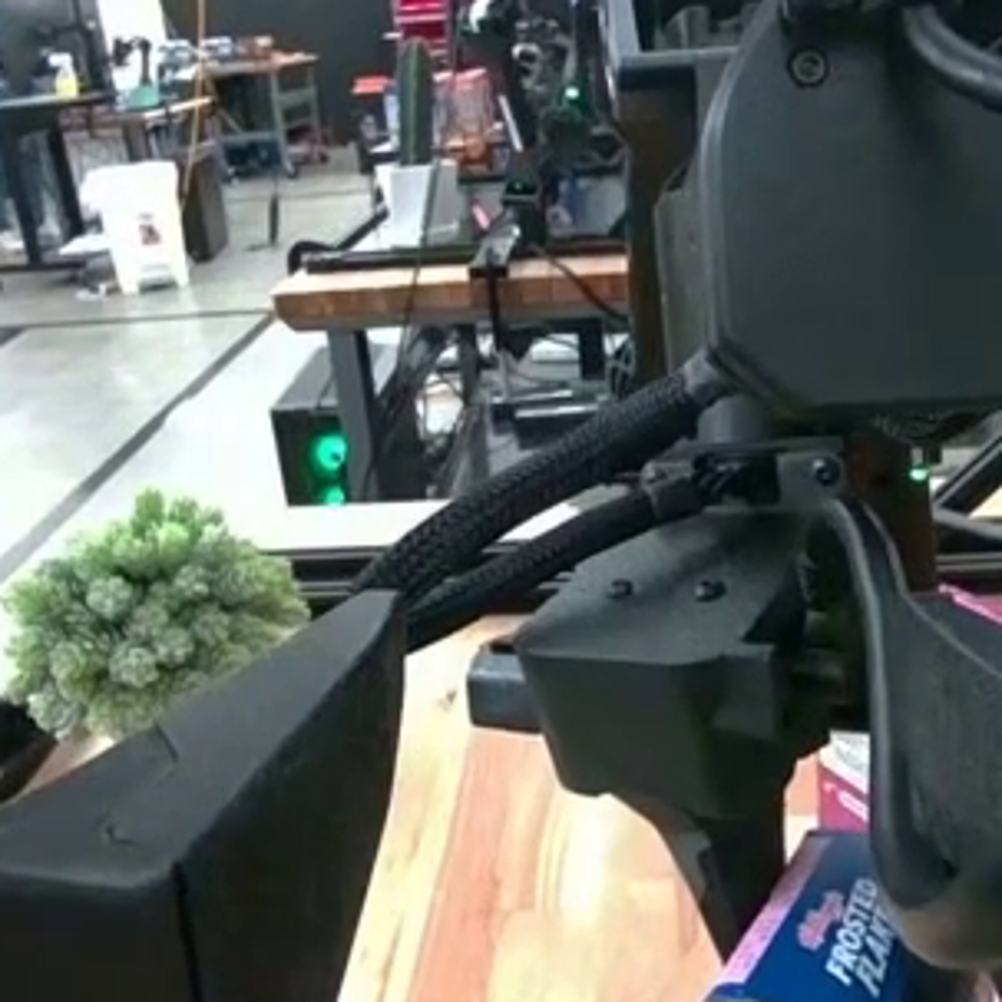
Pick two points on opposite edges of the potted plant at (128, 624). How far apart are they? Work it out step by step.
True size ~ 13.9 cm
Edges: (21, 699), (246, 542)
Size in the image = sqrt((246 - 21)**2 + (699 - 542)**2) = 274 px
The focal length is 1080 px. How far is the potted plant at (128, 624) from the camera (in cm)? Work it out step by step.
Depth = focal length * true size / size in the image = 1080 * 13.9 / 274 = 54.8 cm
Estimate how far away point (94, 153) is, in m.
5.504
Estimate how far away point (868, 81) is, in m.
0.155
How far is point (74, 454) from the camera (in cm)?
357.0
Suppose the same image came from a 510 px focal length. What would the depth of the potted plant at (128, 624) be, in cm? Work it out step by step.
Depth = focal length * true size / size in the image = 510 * 13.9 / 274 = 25.9 cm
